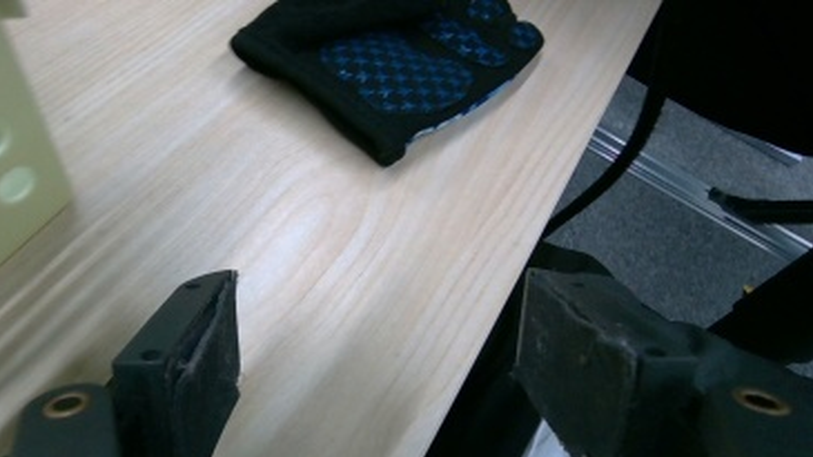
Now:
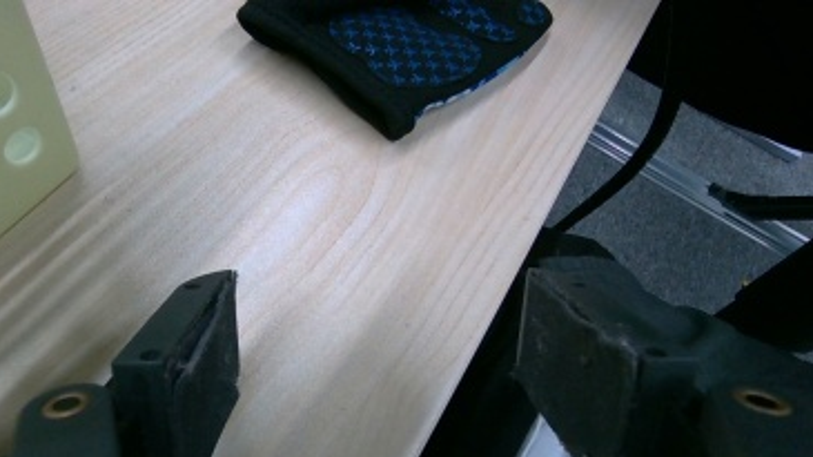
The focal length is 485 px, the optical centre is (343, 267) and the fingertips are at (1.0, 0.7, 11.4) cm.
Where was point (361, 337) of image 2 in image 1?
[352, 367]
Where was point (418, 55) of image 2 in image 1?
[409, 81]
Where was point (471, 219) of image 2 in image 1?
[462, 245]
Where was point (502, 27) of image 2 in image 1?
[493, 51]
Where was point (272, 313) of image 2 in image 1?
[263, 344]
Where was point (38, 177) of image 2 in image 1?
[31, 212]
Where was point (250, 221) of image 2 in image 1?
[242, 251]
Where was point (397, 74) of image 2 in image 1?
[388, 101]
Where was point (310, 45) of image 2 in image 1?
[302, 74]
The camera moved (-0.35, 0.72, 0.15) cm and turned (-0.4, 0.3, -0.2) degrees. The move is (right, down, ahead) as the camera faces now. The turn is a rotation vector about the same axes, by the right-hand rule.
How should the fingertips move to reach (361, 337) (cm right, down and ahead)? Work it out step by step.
Same point in image 1: (352, 367)
Lens distortion: small
Without the rotation = (352, 367) rotated by (0.4, -0.3, 0.2) degrees = (349, 363)
Disparity in y = 363 - 337 = 26 px
Pixels from centre = 363 - 267 = 96 px
Depth = (focal length × move down - pixels from centre × move ahead) / disparity = (485 × 0.72 - 96 × 0.15) / 26 = (349.2 - 14.4) / 26 = 334.8 / 26 = 12.9 cm
Right of the camera = (x - centre x) × depth / focal length = (361 - 343) × 12.9 / 485 = 0.5 cm
Down from the camera = (y - centre y) × depth / focal length = (337 - 267) × 12.9 / 485 = 1.9 cm
Offset = (right, down, depth) - fingertips = (0.5, 1.9, 12.9) - (1.0, 0.7, 11.4) = (-0.5, 1.2, 1.5) cm
Between the fingers? maybe
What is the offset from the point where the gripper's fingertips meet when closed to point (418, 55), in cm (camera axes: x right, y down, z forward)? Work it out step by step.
Same point in image 1: (409, 81)
Lens distortion: small
Without the rotation = (409, 81) rotated by (0.4, -0.3, 0.2) degrees = (407, 77)
Disparity in y = 77 - 55 = 22 px
Pixels from centre = 77 - 267 = -190 px
Depth = (focal length × move down - pixels from centre × move ahead) / disparity = (485 × 0.72 - (-190) × 0.15) / 22 = (349.2 - (-28.5)) / 22 = 377.7 / 22 = 17.2 cm
Right of the camera = (x - centre x) × depth / focal length = (418 - 343) × 17.2 / 485 = 2.7 cm
Down from the camera = (y - centre y) × depth / focal length = (55 - 267) × 17.2 / 485 = -7.5 cm
Offset = (right, down, depth) - fingertips = (2.7, -7.5, 17.2) - (1.0, 0.7, 11.4) = (1.7, -8.2, 5.8) cm
Between the fingers? no
